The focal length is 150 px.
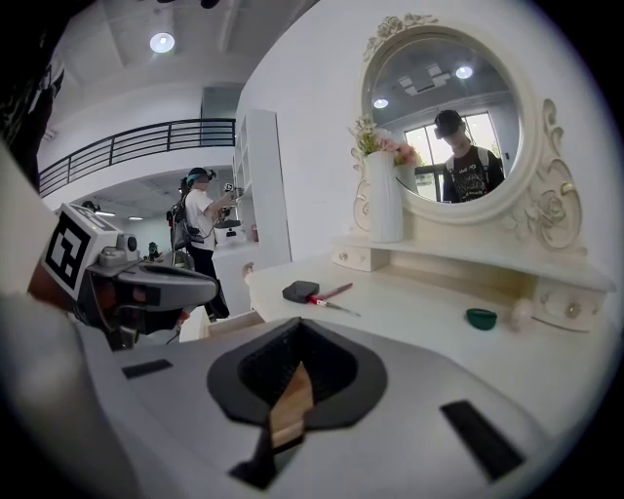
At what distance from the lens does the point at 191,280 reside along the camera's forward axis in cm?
14.1

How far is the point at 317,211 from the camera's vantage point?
2.579 ft

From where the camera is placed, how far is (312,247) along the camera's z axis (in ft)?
2.98

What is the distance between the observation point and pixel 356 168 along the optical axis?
48.2 cm

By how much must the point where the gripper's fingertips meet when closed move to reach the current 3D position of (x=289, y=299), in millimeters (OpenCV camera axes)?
(-25, 57, 203)

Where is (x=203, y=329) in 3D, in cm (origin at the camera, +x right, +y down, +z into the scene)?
(-24.0, 19.3, 28.5)

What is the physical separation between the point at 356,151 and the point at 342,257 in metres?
0.38

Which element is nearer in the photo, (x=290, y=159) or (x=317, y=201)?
(x=317, y=201)

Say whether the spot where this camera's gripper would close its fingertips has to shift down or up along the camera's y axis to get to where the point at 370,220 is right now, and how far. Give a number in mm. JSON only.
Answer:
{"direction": "up", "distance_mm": 134}

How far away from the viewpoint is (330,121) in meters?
0.53

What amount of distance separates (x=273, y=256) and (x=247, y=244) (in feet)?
1.29

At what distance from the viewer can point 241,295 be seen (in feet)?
3.44

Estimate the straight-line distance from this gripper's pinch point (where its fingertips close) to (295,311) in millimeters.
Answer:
181

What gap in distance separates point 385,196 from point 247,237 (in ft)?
5.26

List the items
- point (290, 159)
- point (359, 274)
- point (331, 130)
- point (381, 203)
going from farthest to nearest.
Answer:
point (290, 159) → point (331, 130) → point (359, 274) → point (381, 203)

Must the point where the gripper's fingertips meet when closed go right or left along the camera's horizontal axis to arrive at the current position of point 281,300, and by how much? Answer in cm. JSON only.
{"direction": "left", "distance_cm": 4.4}

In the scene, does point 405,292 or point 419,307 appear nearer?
point 419,307

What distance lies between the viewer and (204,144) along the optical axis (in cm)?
243.0

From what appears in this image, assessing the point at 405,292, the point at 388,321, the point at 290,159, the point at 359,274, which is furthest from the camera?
the point at 290,159

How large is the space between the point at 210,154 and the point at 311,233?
10.653 ft

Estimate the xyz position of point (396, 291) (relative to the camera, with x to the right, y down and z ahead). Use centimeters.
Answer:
(20.3, 9.4, 28.5)

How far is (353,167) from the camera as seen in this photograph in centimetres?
49.2

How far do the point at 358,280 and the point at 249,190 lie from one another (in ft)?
4.02

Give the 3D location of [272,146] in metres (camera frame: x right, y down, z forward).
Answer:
(-0.249, -0.814, 1.015)

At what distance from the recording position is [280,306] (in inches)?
11.66

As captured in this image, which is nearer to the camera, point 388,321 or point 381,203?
point 388,321

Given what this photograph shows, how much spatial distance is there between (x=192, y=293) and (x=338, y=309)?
236 mm
